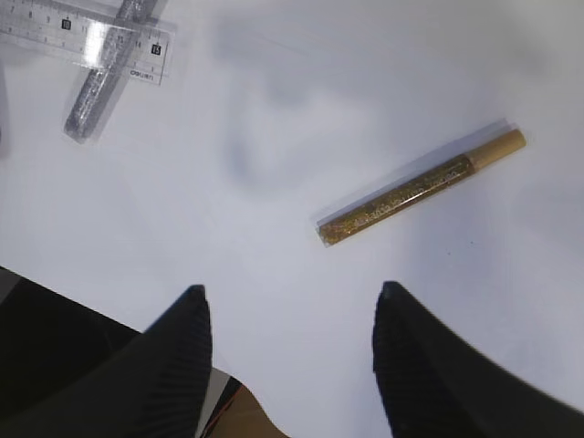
Looking at this photo, what's the depth of the gold glue pen located at (420, 187), in centimeters? A rough figure will do.

~26cm.

So how far away from us is the spot at (490, 372) in this picture, in centimeters? A rough figure will do.

~8cm.

does the spot at (100, 88) exceed 30cm in distance from the camera
(yes/no)

No.

How far off is the spot at (288, 271) from whoever took this picture, in centimeters? A rough figure will do.

~29cm.

Camera distance of the spot at (245, 64), in centimeters? A rough figure will do.

~26cm.

the depth at the spot at (334, 301), in centimeters? A rough figure will do.

~30cm.

How far does the spot at (487, 57) lie from the point of view of this shot, in centimeters? A rough figure will do.

~26cm.

Estimate how far from the lens the spot at (369, 163) is. Use centimeters. A rough figure will do.

~27cm.

